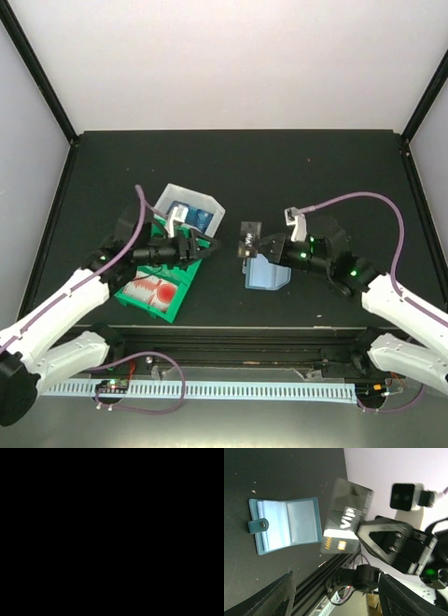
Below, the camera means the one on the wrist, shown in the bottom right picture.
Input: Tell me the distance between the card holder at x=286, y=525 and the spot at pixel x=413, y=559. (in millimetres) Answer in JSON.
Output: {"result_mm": 250}
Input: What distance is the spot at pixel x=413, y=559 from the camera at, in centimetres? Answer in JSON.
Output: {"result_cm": 19.0}
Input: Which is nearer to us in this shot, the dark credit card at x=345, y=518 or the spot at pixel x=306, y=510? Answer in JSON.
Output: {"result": "dark credit card at x=345, y=518"}
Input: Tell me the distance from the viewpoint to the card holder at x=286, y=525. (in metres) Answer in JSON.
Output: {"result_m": 0.301}
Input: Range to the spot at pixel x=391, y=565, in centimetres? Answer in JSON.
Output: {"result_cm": 20.0}
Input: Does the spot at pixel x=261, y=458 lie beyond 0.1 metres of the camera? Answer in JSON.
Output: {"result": true}
